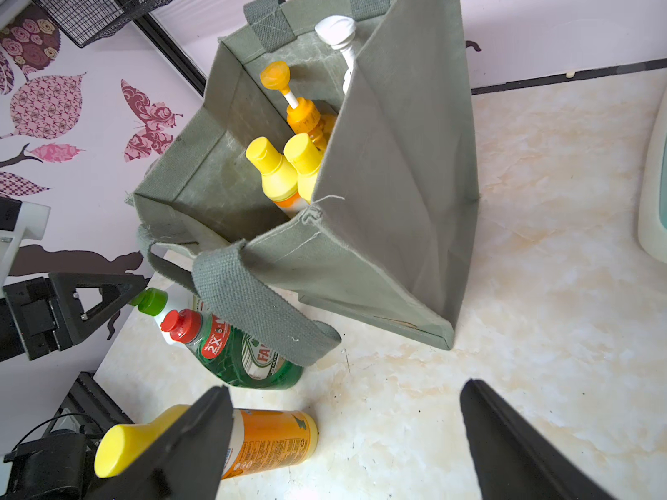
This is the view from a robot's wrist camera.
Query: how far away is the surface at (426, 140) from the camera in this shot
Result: 23.7 cm
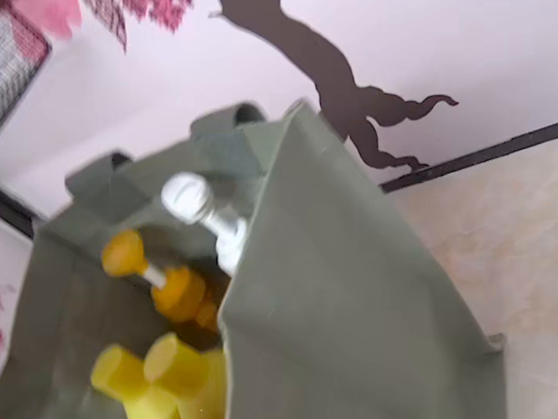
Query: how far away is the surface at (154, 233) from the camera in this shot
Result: 39.5 cm
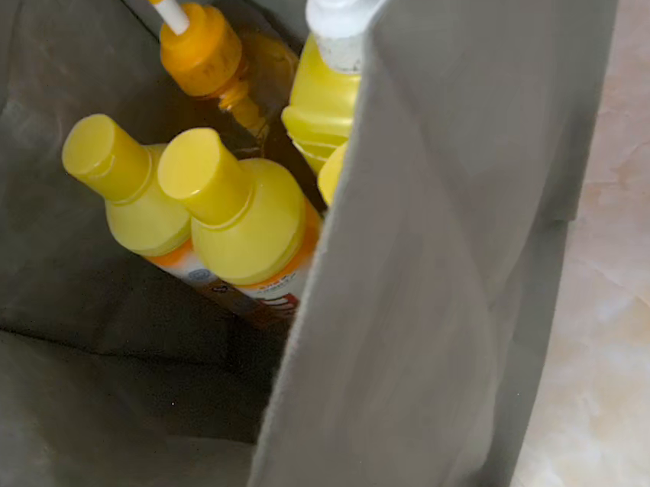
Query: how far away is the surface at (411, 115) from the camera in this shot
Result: 12.3 cm
